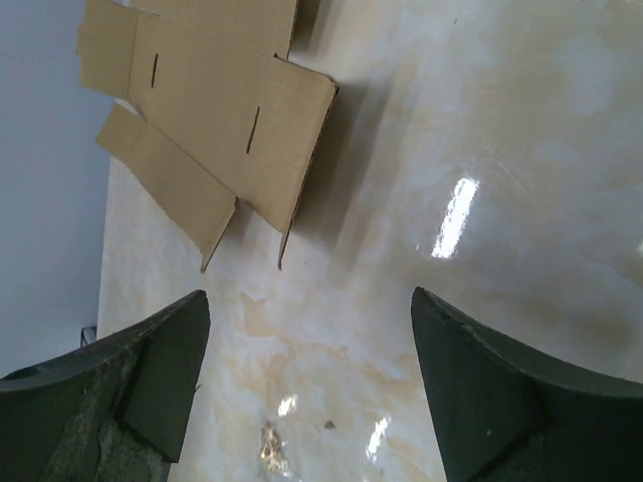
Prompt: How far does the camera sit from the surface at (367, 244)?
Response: 0.189 meters

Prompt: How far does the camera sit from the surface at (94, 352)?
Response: 0.086 meters

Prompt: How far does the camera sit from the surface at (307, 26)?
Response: 0.210 meters

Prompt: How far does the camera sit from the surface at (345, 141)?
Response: 0.196 meters

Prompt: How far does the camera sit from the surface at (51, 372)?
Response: 0.073 meters

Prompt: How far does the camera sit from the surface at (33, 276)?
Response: 0.513 meters

